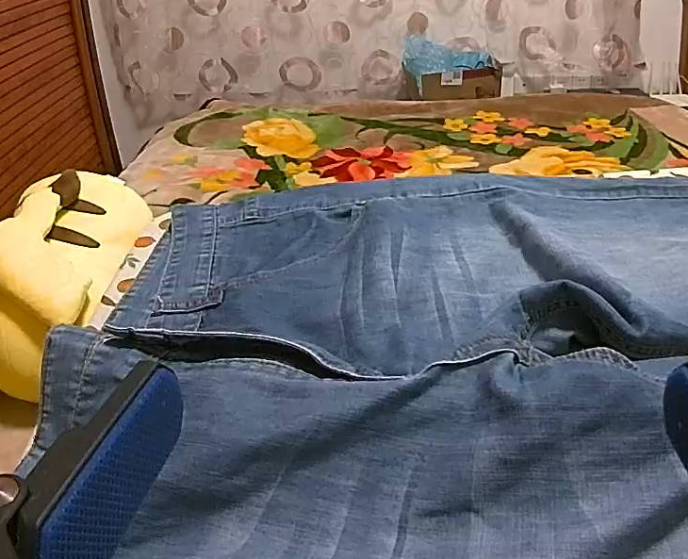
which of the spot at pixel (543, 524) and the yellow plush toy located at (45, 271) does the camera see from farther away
yellow plush toy located at (45, 271)
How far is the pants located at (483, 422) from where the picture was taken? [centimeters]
26.3
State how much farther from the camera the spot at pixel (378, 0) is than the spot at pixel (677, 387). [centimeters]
188.3
